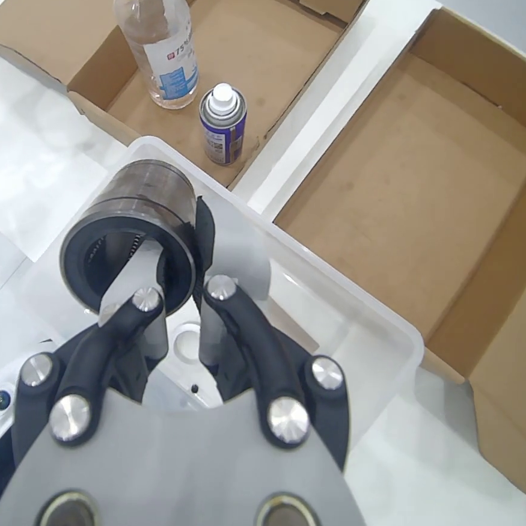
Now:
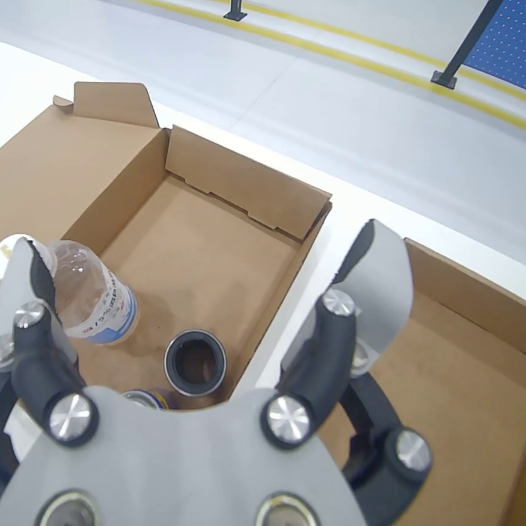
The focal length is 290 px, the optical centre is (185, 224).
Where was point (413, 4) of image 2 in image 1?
out of view
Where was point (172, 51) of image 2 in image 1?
out of view
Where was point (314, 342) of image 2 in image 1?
on the gripper
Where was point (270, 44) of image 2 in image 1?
out of view
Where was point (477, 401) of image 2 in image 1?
[477, 157]
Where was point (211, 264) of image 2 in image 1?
[261, 47]
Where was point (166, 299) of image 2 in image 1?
[221, 76]
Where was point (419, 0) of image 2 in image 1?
out of view
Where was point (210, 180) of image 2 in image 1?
out of view
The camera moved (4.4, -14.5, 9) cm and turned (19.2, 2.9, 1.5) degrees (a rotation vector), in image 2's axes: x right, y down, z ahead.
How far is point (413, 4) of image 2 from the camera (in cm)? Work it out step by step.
In image 1: out of view, so can't triangulate
Depth by eye ≈ 150.6 cm
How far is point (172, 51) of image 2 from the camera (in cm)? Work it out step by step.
In image 1: out of view, so can't triangulate
Depth by eye ≈ 202.3 cm
